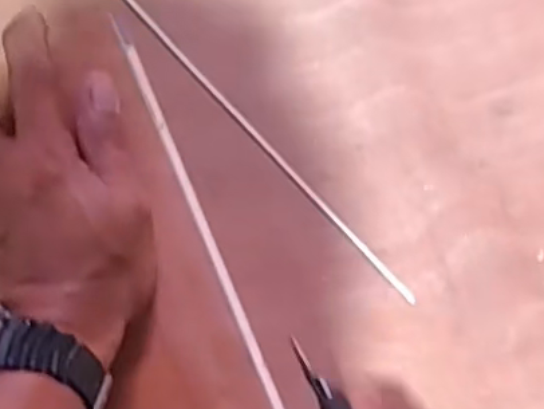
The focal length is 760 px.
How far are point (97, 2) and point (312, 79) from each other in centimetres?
11.7

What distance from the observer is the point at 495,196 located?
0.403 meters

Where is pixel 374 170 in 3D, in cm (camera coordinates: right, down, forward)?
(5.4, -1.8, 39.9)

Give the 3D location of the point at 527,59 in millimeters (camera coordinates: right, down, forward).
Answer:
(136, -77, 399)

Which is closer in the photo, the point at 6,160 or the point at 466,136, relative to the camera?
the point at 6,160

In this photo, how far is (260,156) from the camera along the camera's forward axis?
396mm

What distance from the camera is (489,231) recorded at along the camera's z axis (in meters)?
0.404

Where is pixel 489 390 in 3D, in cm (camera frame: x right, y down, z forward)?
(11.8, 10.1, 40.6)

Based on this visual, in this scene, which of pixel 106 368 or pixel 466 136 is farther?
pixel 466 136

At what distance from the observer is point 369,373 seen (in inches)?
15.83

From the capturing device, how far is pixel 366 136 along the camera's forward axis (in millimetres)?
399

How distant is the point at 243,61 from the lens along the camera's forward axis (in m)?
0.395

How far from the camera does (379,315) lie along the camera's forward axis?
40.4 centimetres

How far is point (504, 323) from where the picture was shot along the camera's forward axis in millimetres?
406

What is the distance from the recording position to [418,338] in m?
0.404

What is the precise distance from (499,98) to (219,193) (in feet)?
0.515

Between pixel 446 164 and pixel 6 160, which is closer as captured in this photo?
pixel 6 160

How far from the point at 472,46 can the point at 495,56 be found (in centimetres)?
1.3

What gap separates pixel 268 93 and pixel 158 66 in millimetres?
58

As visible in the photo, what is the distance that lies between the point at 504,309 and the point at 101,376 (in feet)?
0.704

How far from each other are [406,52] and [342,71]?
0.036 metres
